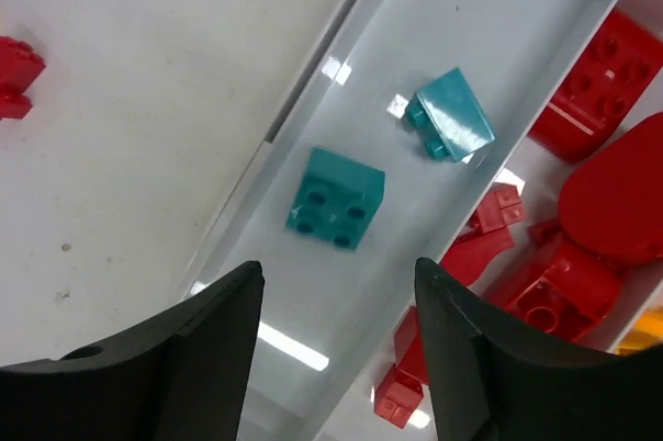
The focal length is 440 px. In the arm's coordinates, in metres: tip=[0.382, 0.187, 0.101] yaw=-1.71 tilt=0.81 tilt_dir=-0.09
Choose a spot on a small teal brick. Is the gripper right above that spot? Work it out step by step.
Small teal brick: at (340, 193)
Going straight down, the gripper lands at: (344, 254)
Offset right in the picture ≈ 0.000 m
Offset up in the picture ≈ 0.025 m
Picture right, in the arm's axes = (cos(yaw), sin(yaw)) = (cos(-1.71), sin(-1.71)) = (-0.139, -0.990)
Picture up, in the arm's axes = (-sin(yaw), cos(yaw)) = (0.990, -0.139)
Move = offset right · picture right + offset up · picture up = 0.000 · (-0.139, -0.990) + 0.025 · (0.990, -0.139) = (0.025, -0.003) m
Goal = tip + move = (0.382, 0.187) + (0.025, -0.003) = (0.407, 0.184) m
Length of the move = √(0.025² + (-0.003)²) = 0.025 m
Lined up (within 0.02 m)? 0.025 ≥ 0.02, so no
